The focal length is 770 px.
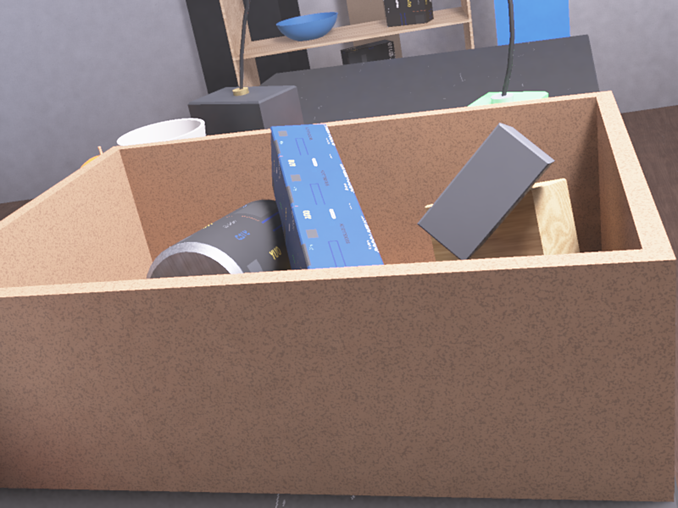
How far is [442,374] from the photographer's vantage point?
34.0 cm

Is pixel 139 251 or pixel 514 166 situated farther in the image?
pixel 139 251

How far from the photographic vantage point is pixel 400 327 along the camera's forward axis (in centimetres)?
33.4

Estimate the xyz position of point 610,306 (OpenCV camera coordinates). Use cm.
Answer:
(10.8, 2.1, 30.9)

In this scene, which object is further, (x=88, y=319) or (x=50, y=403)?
(x=50, y=403)

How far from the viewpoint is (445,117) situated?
1.785 feet

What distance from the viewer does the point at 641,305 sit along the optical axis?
30.6 centimetres

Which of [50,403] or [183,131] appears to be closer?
[50,403]

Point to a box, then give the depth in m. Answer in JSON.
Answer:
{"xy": [485, 191], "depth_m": 0.373}

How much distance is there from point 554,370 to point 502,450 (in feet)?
0.161

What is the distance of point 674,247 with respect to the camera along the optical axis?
95.89 inches

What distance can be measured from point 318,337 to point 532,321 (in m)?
0.094

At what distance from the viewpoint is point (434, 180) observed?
56.6 centimetres

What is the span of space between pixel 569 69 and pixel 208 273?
32.78 inches

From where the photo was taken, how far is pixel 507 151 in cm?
36.8

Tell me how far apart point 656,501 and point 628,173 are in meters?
0.154

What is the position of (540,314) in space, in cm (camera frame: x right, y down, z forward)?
(8.3, 2.5, 31.7)

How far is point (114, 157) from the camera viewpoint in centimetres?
60.5
